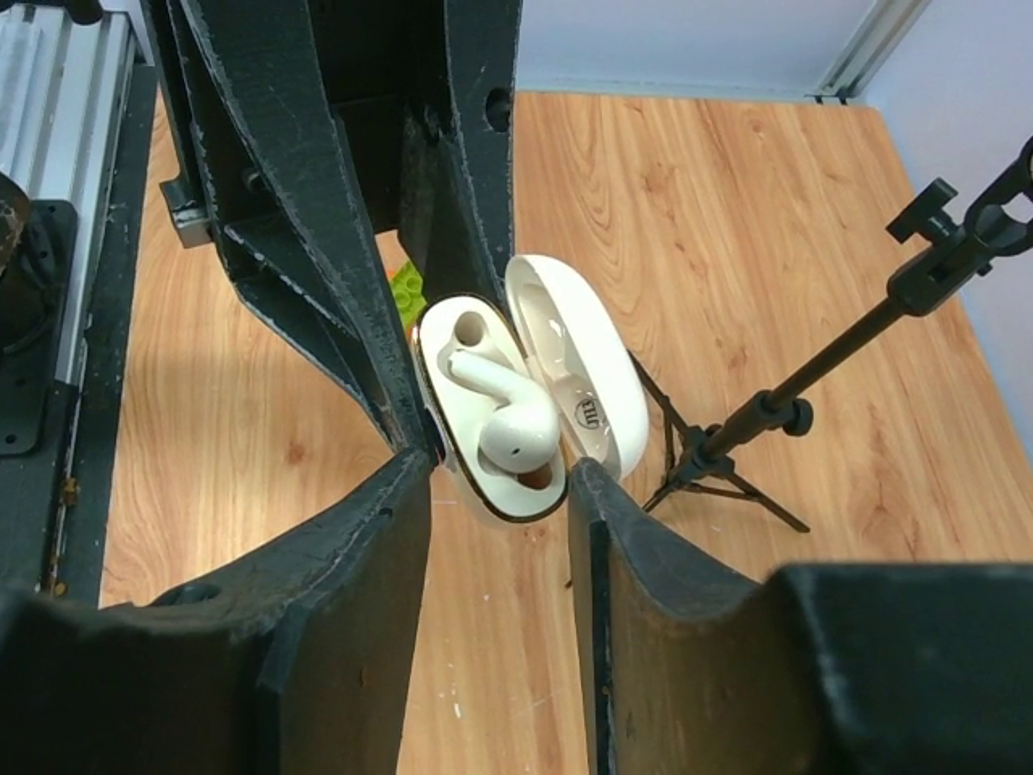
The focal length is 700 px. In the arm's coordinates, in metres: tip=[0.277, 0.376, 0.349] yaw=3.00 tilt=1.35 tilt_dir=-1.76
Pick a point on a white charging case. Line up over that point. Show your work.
White charging case: at (564, 347)
Going straight down, the gripper lands at: (498, 467)
Offset right in the picture ≈ 0.010 m
Offset up in the picture ≈ 0.020 m
Picture right, in the arm's axes = (cos(yaw), sin(yaw)) = (cos(3.00), sin(3.00)) = (-0.990, 0.141)
Picture up, in the arm's axes = (-sin(yaw), cos(yaw)) = (-0.141, -0.990)
Move = offset right × picture right + offset up × picture up = 0.010 × (-0.990, 0.141) + 0.020 × (-0.141, -0.990) = (-0.013, -0.018) m
Goal = tip + move = (0.277, 0.376) + (-0.013, -0.018) = (0.264, 0.358) m
Distance to move = √((-0.013)² + (-0.018)²) = 0.022 m
Lined up before the move (within 0.02 m)? 0.022 ≥ 0.02, so no
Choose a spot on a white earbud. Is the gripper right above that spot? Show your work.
White earbud: at (520, 435)
Going straight down, the gripper lands at: (498, 467)
Offset right in the picture ≈ 0.002 m
Offset up in the picture ≈ 0.001 m
Picture right, in the arm's axes = (cos(yaw), sin(yaw)) = (cos(3.00), sin(3.00)) = (-0.990, 0.141)
Picture up, in the arm's axes = (-sin(yaw), cos(yaw)) = (-0.141, -0.990)
Move = offset right × picture right + offset up × picture up = 0.002 × (-0.990, 0.141) + 0.001 × (-0.141, -0.990) = (-0.002, -0.001) m
Goal = tip + move = (0.277, 0.376) + (-0.002, -0.001) = (0.275, 0.375) m
Distance to move = √((-0.002)² + (-0.001)²) = 0.002 m
Lined up (within 0.02 m)? 0.002 < 0.02, so yes
